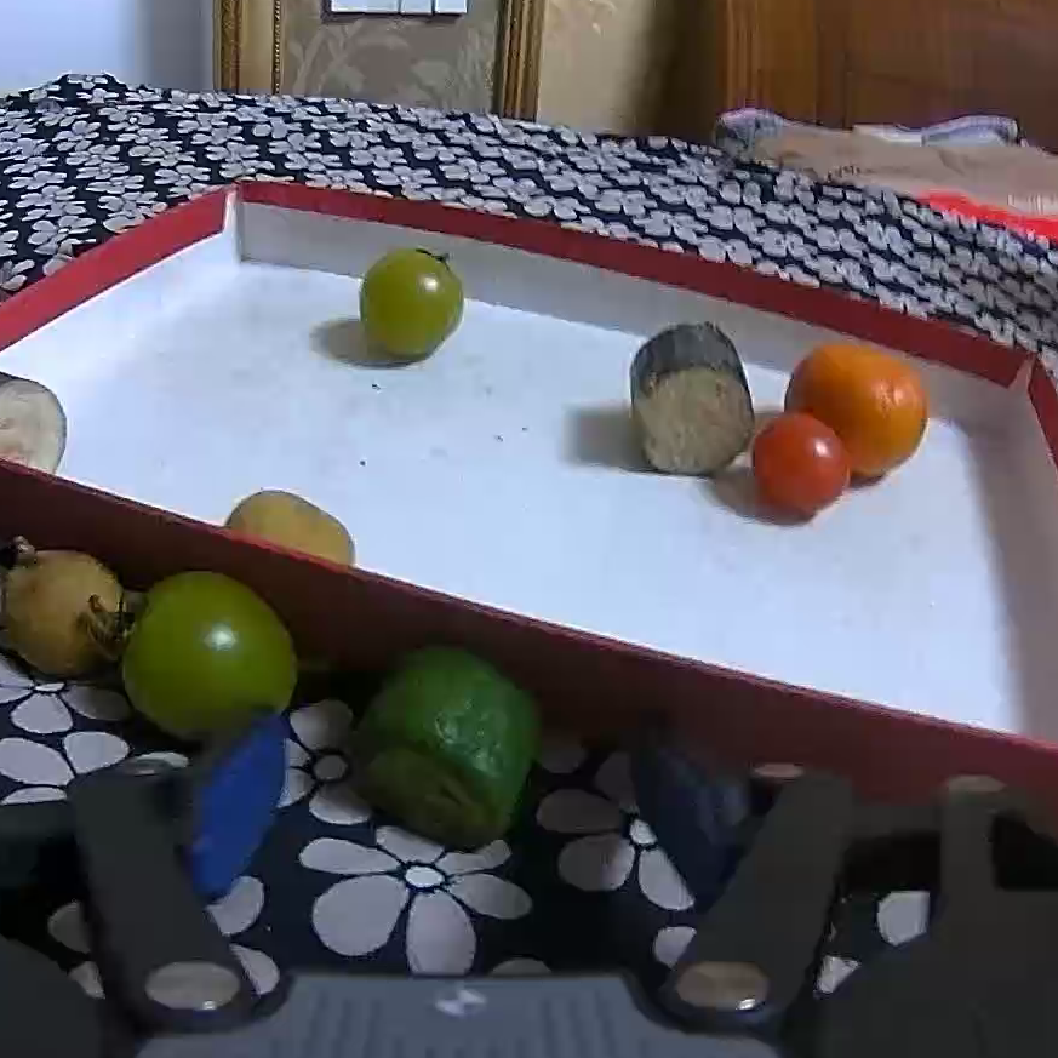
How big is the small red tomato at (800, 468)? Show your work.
Actual span ≈ 2.9 cm
Edges: (800, 412), (800, 518)
Span in the image = 518 - 412 = 106 px
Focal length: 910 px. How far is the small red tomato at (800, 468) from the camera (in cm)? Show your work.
Distance from the camera = focal length × actual span / span in the image = 910 × 2.9 / 106 = 24.9 cm
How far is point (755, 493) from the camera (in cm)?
24.6
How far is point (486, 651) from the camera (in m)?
0.162
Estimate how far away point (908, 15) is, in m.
1.182
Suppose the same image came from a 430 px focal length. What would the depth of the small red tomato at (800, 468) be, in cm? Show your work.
Distance from the camera = focal length × actual span / span in the image = 430 × 2.9 / 106 = 11.8 cm
